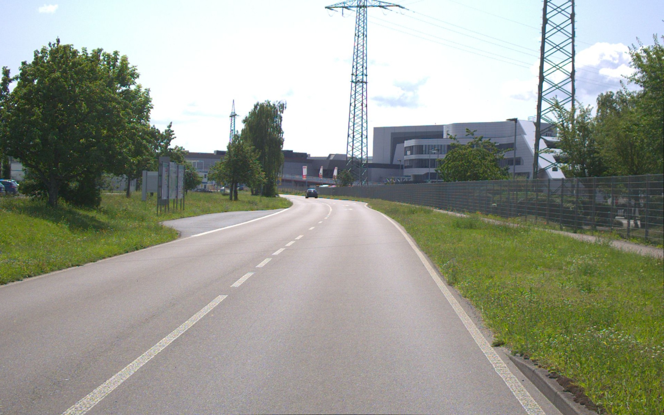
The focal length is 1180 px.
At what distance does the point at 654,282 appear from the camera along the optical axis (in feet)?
65.0

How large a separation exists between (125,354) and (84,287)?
769cm

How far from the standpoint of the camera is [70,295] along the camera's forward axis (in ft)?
54.7

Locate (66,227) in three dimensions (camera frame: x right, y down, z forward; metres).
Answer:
(-7.70, 0.69, 34.65)

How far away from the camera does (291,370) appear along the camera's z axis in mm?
9950

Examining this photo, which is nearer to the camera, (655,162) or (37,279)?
(37,279)

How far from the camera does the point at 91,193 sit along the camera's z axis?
47.5 metres

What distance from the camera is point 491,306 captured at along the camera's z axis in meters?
15.2

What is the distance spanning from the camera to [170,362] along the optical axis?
33.7 feet

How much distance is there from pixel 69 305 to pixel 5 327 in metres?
2.51

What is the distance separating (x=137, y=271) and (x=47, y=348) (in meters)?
9.99

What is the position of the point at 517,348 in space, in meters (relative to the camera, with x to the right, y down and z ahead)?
(1.75, 1.35, 11.07)

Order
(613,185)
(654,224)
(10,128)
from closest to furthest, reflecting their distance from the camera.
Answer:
(654,224) → (10,128) → (613,185)

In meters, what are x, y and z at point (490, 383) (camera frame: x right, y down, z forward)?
(1.28, 1.43, 9.43)

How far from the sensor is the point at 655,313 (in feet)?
47.7

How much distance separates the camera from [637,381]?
8553 mm

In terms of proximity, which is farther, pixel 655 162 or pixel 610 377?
pixel 655 162

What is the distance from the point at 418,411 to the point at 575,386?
123cm

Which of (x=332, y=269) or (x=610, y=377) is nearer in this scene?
(x=610, y=377)

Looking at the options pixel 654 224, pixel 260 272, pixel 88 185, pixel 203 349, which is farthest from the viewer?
pixel 88 185

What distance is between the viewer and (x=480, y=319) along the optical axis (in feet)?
46.7

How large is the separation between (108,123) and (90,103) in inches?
37.2

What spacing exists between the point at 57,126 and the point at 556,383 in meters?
31.5
